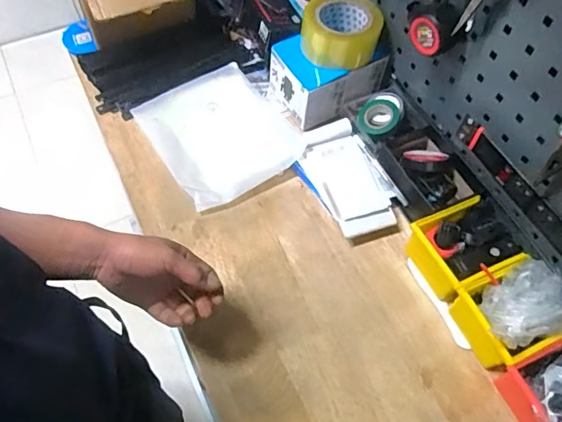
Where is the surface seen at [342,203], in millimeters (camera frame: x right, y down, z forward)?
(90, -10, 717)

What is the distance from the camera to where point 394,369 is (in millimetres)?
632

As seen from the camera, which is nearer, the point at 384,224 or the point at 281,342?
the point at 281,342

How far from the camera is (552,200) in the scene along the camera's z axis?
604 millimetres

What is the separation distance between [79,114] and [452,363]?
1.785 metres

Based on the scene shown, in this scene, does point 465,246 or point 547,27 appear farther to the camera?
point 465,246

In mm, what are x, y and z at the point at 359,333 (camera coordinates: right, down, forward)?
(106, 166, 655)

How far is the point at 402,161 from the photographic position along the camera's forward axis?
28.68 inches

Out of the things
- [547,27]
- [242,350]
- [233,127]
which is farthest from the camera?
[233,127]

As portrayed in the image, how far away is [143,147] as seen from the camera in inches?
30.94

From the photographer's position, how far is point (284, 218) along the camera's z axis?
73.5 cm

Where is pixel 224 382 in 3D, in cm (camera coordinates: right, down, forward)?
(-7.4, 22.3, 61.2)

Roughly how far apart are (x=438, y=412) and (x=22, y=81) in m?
1.954

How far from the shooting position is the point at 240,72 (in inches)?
33.86

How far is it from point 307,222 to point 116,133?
1.169ft

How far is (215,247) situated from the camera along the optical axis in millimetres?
706

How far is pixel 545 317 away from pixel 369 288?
0.213 metres

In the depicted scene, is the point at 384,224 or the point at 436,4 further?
the point at 384,224

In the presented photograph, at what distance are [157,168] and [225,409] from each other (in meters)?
0.384

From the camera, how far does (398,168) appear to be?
731 millimetres

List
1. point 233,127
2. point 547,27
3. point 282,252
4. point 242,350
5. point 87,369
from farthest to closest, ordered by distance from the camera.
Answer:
point 233,127 > point 282,252 > point 242,350 > point 547,27 > point 87,369

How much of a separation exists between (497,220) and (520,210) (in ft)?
0.123

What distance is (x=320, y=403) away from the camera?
599 millimetres
